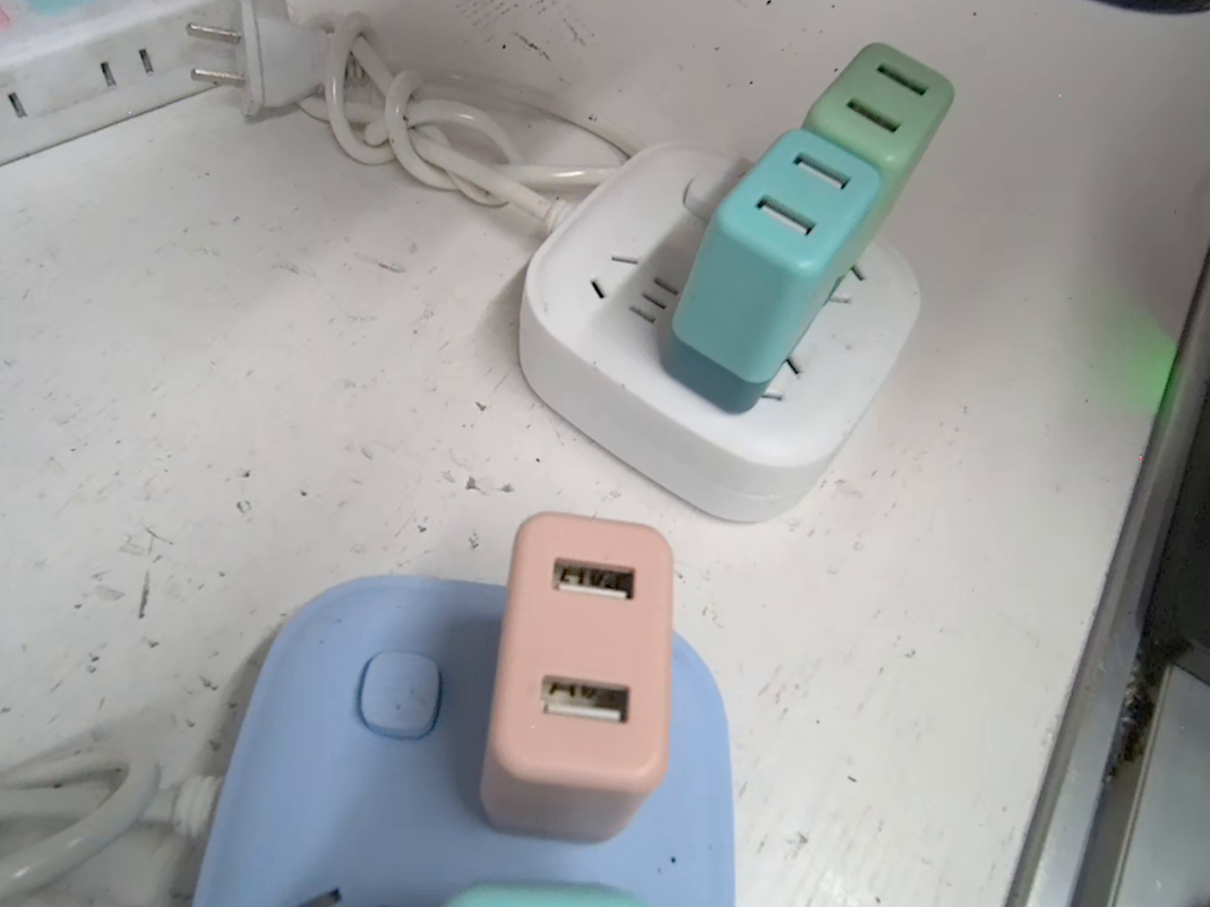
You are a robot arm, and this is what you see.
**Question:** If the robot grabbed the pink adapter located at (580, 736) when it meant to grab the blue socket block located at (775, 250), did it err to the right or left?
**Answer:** left

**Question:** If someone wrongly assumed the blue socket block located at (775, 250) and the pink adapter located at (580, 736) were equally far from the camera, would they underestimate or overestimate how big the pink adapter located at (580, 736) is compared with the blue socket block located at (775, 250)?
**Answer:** overestimate

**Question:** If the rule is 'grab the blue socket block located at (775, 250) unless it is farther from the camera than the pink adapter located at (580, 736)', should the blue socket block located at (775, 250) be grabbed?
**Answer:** no

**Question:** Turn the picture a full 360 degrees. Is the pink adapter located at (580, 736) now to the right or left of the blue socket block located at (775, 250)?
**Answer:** left

